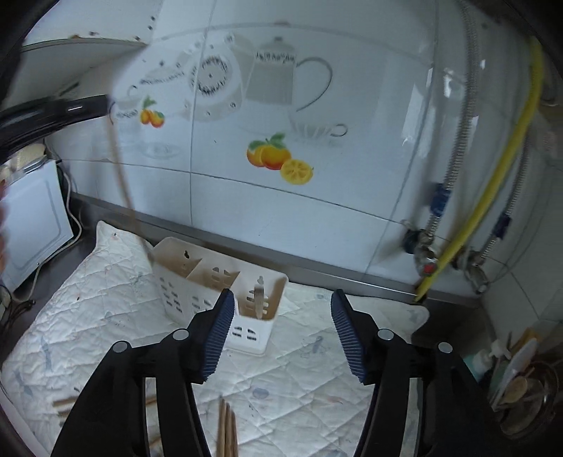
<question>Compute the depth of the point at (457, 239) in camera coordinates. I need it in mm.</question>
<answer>The distance between the lens and the point at (457, 239) is 267 millimetres.</answer>
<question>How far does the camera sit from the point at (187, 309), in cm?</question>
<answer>The point at (187, 309) lies at roughly 28.9 centimetres from the camera.</answer>
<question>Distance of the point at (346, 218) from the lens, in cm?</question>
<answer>The distance between the lens and the point at (346, 218) is 31.8 centimetres.</answer>
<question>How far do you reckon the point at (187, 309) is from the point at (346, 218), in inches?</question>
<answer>The actual distance between the point at (187, 309) and the point at (346, 218) is close to 10.9 inches.</answer>
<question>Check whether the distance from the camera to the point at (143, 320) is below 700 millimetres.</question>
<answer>Yes.</answer>
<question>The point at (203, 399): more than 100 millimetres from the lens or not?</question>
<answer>Yes.</answer>
